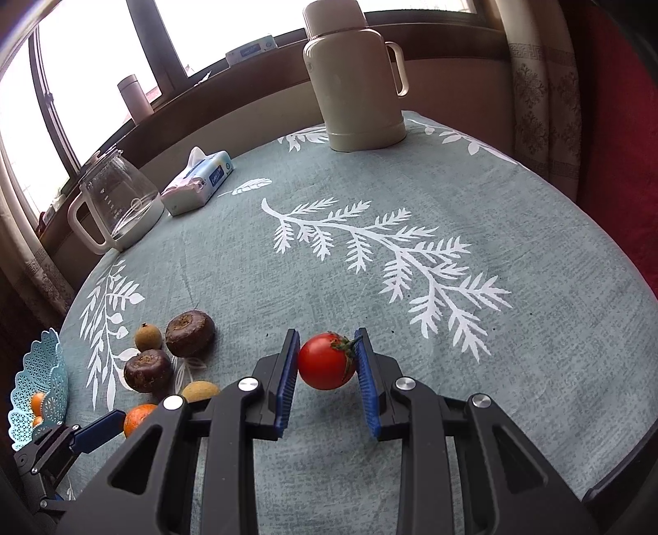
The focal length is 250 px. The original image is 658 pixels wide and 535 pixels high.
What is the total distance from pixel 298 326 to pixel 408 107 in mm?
667

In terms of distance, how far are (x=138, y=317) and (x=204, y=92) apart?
1.829 ft

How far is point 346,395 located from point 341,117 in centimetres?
33.9

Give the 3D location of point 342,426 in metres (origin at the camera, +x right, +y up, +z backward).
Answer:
(0.008, -0.079, -0.112)

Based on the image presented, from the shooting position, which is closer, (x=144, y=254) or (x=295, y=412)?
(x=295, y=412)

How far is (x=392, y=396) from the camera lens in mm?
75

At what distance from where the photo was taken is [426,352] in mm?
125

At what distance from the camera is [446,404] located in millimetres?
72

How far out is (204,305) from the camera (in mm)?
205

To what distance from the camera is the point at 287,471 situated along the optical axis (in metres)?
0.099

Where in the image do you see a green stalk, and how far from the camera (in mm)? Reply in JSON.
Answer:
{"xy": [347, 347], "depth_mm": 111}

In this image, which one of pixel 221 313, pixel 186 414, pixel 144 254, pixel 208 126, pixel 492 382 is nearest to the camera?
pixel 186 414

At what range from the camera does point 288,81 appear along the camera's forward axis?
48.5cm

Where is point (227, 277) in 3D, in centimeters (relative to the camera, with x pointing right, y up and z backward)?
(-9.1, -0.6, -21.9)

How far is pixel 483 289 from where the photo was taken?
13.7 cm

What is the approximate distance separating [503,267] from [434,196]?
3.87 inches

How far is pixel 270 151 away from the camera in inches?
17.46

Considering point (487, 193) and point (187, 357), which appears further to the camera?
point (487, 193)
